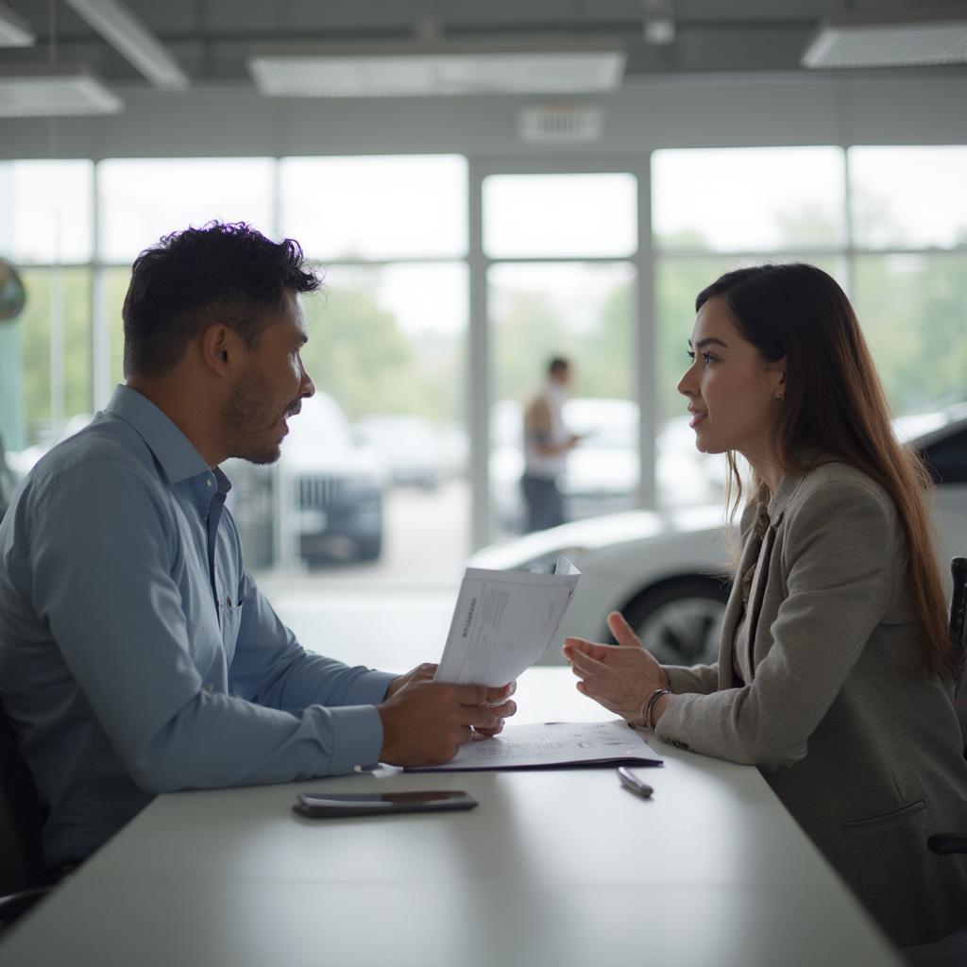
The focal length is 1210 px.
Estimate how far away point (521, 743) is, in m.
1.70
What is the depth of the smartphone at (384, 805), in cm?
140.0
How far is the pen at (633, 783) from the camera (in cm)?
148.4
